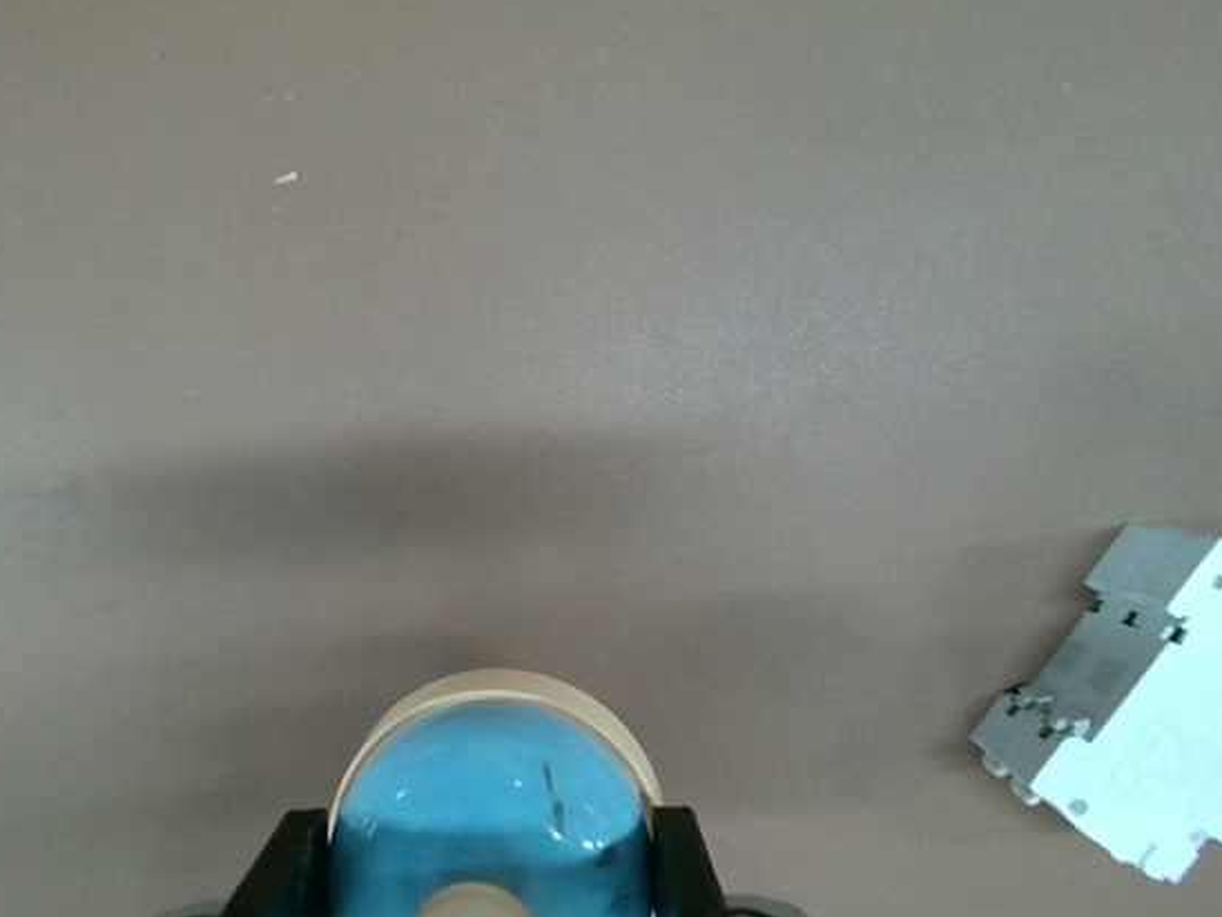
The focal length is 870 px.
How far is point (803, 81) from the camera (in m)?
0.220
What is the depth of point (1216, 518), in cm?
22.6
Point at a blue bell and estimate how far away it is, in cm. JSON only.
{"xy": [491, 893], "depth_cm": 13.0}
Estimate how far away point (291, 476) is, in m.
0.241
